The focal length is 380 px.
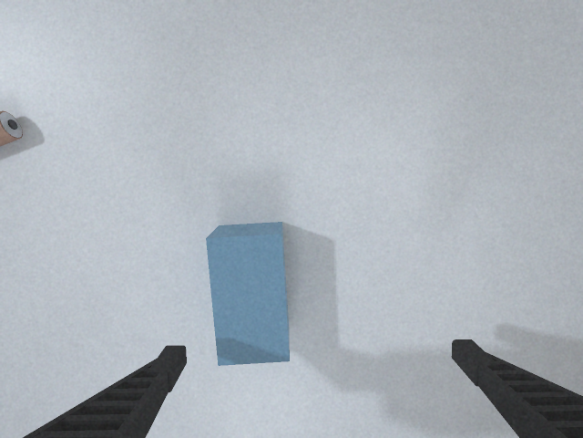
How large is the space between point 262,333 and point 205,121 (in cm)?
10.8

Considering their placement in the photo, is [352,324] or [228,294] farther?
[352,324]

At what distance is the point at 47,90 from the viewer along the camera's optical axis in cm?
19.2

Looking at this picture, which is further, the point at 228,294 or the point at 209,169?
the point at 209,169

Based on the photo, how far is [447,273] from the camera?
209mm

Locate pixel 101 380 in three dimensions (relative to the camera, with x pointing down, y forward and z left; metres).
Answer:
(0.091, 0.216, 0.108)

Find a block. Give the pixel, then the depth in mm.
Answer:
[249, 293], 175 mm

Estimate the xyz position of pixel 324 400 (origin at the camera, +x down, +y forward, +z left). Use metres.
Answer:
(0.104, 0.220, -0.019)

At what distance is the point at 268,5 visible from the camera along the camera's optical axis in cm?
18.7

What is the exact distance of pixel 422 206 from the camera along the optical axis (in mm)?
203

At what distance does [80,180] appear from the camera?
0.199 metres

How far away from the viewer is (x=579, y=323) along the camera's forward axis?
0.215 meters

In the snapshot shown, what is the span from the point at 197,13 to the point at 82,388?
0.694 feet

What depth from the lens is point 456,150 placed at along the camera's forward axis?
0.652 feet

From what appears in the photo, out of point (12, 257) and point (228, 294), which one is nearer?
point (228, 294)

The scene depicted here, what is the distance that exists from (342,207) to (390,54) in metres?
0.080

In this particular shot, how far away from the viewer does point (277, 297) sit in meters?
0.175

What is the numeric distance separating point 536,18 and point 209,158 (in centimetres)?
17.8
